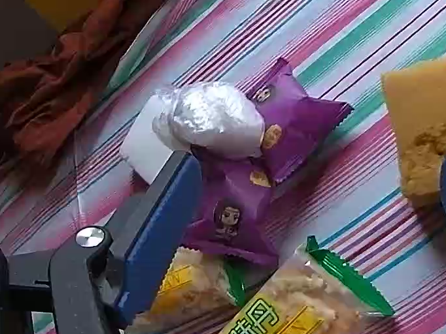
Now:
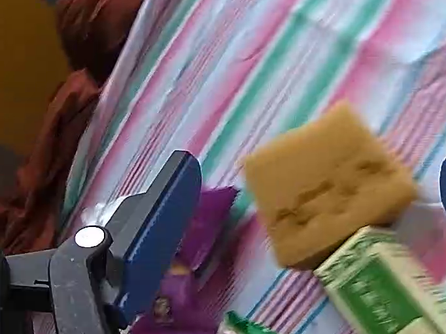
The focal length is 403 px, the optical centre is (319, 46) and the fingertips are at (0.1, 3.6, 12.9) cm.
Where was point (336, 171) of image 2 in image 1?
out of view
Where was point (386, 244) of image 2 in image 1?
out of view
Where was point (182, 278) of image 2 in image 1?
[261, 189]
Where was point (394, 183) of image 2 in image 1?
out of view
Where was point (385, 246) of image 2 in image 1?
out of view
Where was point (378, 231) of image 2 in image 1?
out of view
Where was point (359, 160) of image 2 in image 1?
out of view
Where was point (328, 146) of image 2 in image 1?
out of view
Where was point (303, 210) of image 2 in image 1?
out of view
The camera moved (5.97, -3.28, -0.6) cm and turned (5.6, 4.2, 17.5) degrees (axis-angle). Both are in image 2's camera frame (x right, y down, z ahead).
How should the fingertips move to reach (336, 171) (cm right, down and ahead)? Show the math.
Same point in image 1: out of view, so can't triangulate
Estimated depth ~ 16.6 cm
Right of the camera ~ 0.7 cm
Down from the camera ~ 5.4 cm
From the fingertips = (right, down, depth) - fingertips = (0.7, 5.4, 16.6) - (0.1, 3.6, 12.9) = (0.6, 1.8, 3.7) cm
Is that point where the fingertips would close? no
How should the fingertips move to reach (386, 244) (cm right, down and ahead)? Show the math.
Same point in image 1: out of view, so can't triangulate
Estimated depth ~ 14.0 cm
Right of the camera ~ 2.6 cm
Down from the camera ~ 7.6 cm
From the fingertips = (right, down, depth) - fingertips = (2.6, 7.6, 14.0) - (0.1, 3.6, 12.9) = (2.5, 4.0, 1.1) cm
Is that point where the fingertips would close? no
